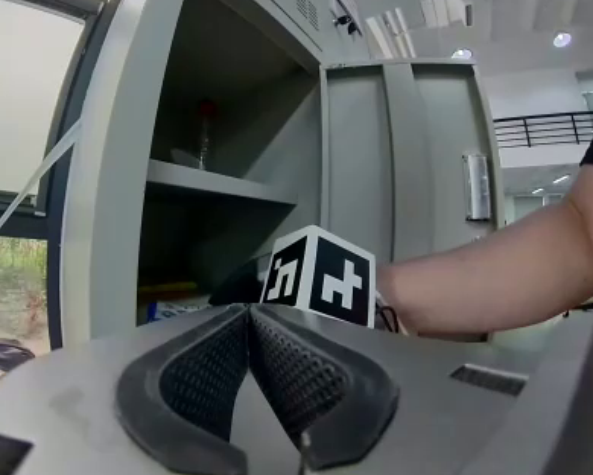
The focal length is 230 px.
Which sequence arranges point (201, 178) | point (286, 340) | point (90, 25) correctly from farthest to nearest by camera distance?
point (90, 25) > point (201, 178) > point (286, 340)

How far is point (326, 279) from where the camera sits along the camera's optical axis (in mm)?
154

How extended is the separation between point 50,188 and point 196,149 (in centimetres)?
49.9

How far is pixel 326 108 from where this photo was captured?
31.6cm

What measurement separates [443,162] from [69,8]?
47.95 inches

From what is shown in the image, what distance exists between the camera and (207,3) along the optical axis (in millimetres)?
167

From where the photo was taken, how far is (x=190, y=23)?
19.4cm

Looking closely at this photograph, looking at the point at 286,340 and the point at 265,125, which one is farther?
the point at 265,125

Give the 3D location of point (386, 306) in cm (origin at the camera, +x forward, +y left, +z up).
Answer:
(19.1, -7.4, -5.7)

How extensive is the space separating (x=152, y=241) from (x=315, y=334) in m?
0.53

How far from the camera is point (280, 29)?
0.757ft

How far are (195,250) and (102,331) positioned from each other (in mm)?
437

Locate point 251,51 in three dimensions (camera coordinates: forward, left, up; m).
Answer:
(0.272, 0.055, 0.280)

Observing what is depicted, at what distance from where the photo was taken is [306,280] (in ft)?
0.48

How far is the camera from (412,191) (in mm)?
299

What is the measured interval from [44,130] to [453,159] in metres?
1.03

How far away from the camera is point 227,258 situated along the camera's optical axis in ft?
1.52

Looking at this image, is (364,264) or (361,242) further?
(361,242)

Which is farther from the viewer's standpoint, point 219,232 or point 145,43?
point 219,232

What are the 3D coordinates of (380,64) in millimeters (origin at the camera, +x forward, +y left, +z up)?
(294, -144, 254)

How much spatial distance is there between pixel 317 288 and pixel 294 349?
0.209 feet

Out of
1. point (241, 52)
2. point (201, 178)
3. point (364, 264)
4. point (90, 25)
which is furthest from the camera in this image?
point (90, 25)

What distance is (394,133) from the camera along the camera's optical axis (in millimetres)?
299
